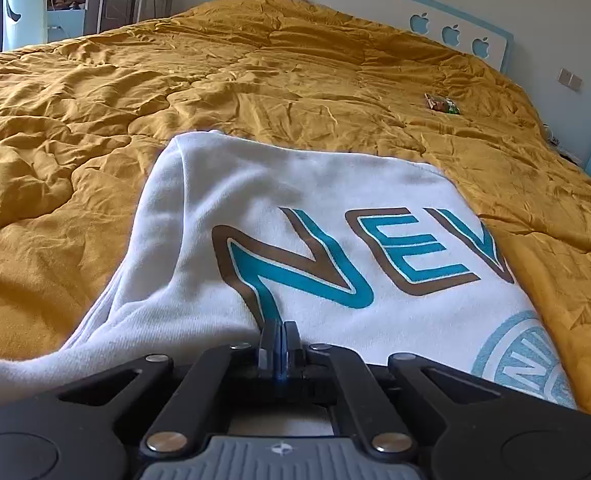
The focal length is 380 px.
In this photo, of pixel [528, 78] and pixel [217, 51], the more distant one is pixel [528, 78].
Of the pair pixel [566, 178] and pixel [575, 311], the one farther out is pixel [566, 178].
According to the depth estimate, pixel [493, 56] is 158.5 cm from the camera.
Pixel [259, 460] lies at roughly 5.6 cm from the camera.
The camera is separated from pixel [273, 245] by 20.8 cm.
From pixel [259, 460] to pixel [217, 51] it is 112.2 cm.
